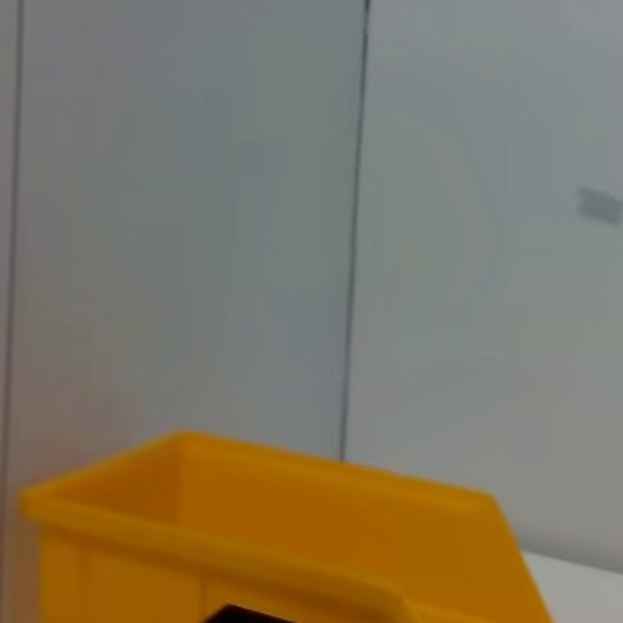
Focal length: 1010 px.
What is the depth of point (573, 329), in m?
0.741
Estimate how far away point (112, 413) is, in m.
0.556
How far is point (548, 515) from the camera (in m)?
0.750
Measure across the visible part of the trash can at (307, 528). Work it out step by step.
Real span ≈ 21.7 cm
Opposite edges: (37, 528), (510, 528)
Span in pixels = 510 − 37 = 473 px
